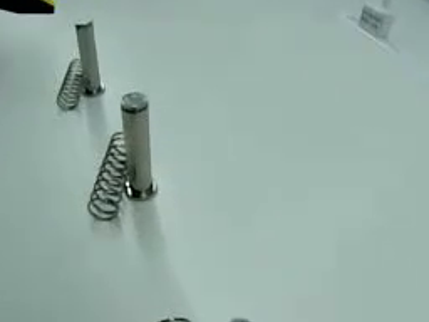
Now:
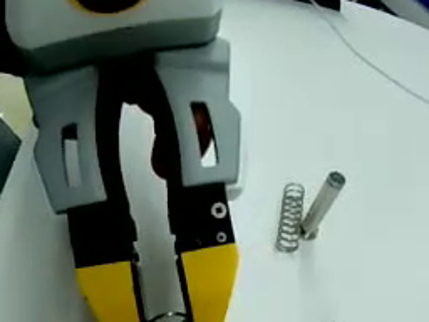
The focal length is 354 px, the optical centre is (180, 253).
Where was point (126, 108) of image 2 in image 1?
out of view
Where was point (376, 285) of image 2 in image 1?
[177, 110]
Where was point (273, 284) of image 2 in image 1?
[59, 135]
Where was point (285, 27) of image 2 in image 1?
out of view
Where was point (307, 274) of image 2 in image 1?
[95, 119]
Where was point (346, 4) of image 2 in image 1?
out of view
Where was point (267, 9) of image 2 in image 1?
out of view
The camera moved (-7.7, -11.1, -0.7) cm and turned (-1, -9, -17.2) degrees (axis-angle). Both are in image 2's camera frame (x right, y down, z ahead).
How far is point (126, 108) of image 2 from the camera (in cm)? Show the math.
In image 1: out of view, so can't triangulate
Estimated depth ≈ 29.6 cm
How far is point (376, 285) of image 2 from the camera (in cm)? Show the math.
In image 1: (177, 110)
Lens distortion: too large to triangulate
Estimated depth ≈ 22.1 cm
